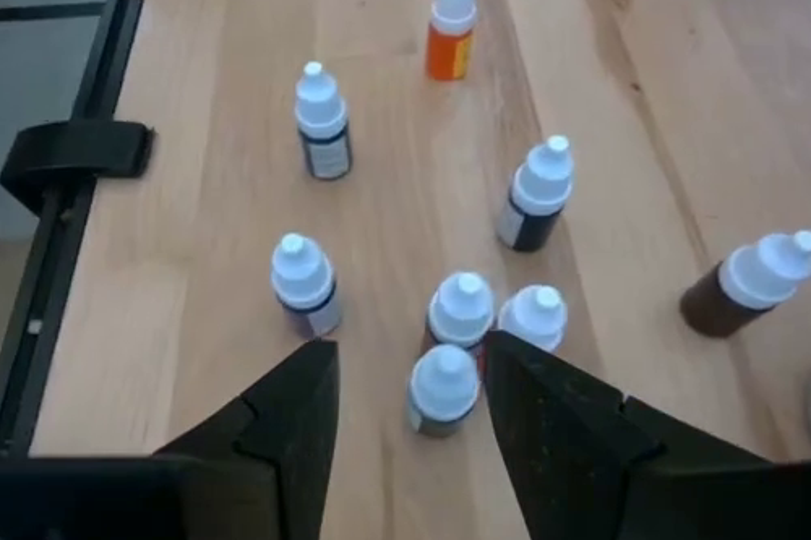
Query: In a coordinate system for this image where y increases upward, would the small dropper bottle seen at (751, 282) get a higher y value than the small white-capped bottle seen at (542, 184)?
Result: no
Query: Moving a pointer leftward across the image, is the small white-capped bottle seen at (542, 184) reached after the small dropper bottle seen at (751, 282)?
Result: yes
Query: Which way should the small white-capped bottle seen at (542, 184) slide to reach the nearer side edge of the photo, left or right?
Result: right
